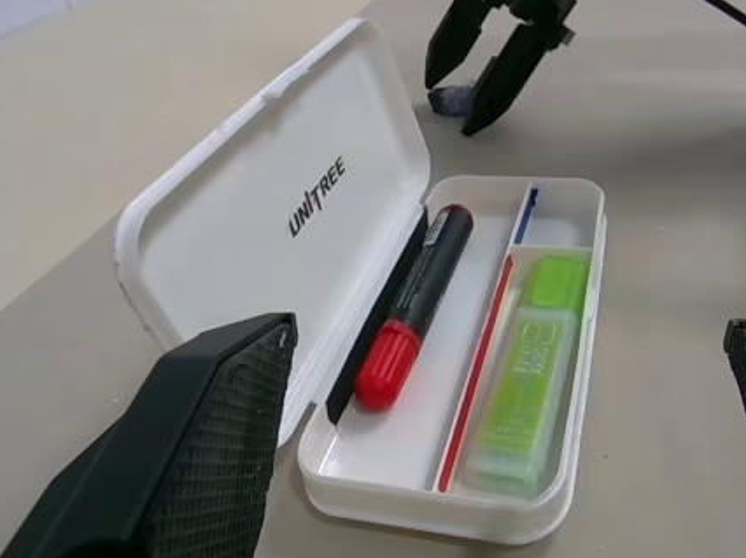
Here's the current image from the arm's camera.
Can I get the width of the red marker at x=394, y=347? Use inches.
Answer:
0.7 in
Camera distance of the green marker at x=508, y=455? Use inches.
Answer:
9.1 in
